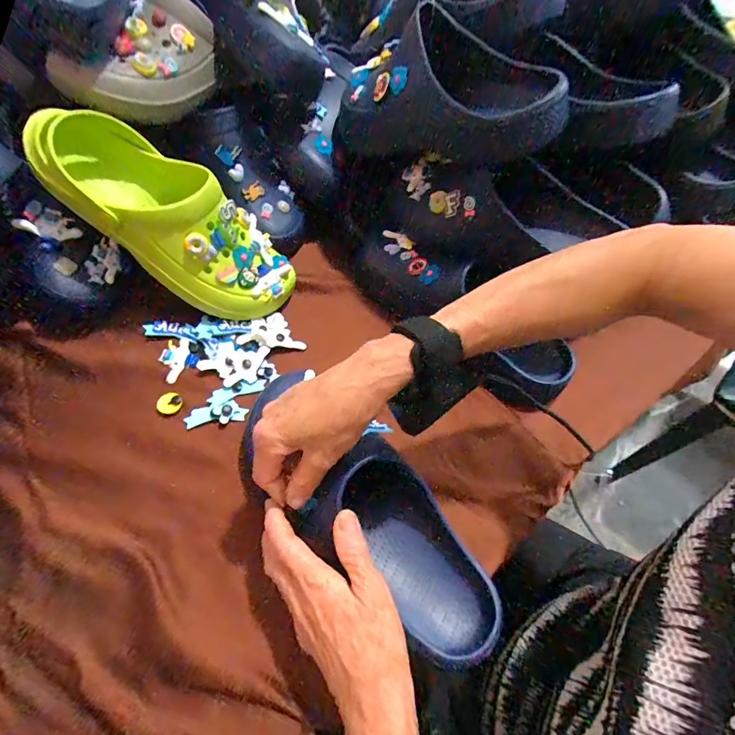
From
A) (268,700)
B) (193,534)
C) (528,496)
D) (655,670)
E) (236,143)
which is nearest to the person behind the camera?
(655,670)

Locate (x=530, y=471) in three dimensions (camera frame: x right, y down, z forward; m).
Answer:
(0.174, 0.110, 0.440)

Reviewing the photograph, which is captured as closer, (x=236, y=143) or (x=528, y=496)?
(x=528, y=496)

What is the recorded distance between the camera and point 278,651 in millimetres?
329

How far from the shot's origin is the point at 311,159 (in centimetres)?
54.9

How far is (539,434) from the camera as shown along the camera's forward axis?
1.518ft

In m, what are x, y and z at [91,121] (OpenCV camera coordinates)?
(-0.280, -0.250, 0.420)

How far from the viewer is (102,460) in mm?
412

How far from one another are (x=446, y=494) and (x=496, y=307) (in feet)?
0.699

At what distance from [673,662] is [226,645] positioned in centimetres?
30.1

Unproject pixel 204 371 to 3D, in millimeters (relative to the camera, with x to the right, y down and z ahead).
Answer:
(-186, 4, 469)

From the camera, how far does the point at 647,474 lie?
42.24 inches

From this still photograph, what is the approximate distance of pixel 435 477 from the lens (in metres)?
0.425

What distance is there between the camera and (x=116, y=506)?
388 mm

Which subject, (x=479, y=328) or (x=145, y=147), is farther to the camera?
(x=145, y=147)

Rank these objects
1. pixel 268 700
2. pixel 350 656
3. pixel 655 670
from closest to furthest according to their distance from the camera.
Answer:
pixel 655 670
pixel 350 656
pixel 268 700

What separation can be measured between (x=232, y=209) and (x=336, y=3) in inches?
28.41

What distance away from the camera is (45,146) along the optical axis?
0.384m

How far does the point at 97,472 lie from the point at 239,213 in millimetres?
311

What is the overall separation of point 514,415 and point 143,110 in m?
0.541

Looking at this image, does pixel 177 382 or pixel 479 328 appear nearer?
pixel 479 328

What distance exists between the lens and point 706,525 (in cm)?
21.7

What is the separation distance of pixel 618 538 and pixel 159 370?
43.56 inches
